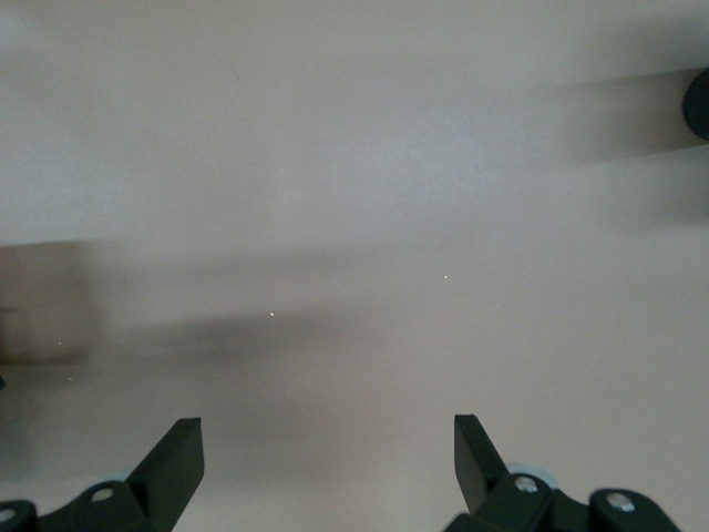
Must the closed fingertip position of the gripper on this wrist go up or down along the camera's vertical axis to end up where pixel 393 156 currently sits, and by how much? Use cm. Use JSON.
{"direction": "up", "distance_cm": 20.4}

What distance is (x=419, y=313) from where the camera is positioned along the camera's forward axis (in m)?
0.592

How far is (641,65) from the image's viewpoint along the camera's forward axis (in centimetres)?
53.3

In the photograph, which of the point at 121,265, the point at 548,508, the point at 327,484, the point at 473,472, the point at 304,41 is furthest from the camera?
the point at 327,484

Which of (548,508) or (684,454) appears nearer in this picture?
(548,508)

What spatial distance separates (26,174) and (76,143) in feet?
0.276

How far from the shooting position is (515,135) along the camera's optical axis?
1.808ft

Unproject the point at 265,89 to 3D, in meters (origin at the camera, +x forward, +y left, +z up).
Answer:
(0.550, 0.118, 0.230)

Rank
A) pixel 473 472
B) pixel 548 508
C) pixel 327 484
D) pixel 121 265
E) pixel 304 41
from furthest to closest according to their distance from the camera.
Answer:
pixel 327 484
pixel 121 265
pixel 304 41
pixel 473 472
pixel 548 508

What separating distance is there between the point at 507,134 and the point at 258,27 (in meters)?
0.346

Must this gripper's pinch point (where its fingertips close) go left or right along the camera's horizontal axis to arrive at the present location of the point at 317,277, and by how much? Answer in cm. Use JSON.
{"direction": "left", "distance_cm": 4.4}

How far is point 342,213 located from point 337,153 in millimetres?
78

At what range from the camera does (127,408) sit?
62.5 centimetres

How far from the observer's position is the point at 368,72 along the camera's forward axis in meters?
0.544

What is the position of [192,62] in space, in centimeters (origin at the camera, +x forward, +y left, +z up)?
(54.7, 21.2, 26.3)

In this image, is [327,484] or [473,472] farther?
[327,484]

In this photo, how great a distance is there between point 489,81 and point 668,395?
0.503m

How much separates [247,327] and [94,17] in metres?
0.445

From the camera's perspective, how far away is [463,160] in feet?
1.829

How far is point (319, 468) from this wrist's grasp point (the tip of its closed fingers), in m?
0.528

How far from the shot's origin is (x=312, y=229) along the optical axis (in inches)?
22.71

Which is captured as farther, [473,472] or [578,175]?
[578,175]

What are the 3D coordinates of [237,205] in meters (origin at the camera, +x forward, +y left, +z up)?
(0.574, 0.160, 0.083)

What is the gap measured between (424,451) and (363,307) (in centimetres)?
23.5

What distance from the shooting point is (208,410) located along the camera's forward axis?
622mm

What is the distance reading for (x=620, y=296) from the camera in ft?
1.906

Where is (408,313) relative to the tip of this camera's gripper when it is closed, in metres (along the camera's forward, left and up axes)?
(0.428, -0.081, -0.003)
